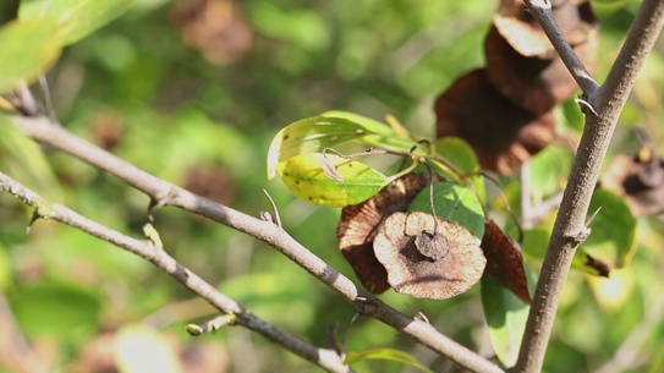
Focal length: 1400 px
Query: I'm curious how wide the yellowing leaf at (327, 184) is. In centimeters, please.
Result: 1.1
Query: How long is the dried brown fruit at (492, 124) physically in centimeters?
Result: 2.7
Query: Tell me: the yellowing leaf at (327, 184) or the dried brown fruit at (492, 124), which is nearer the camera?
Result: yellowing leaf
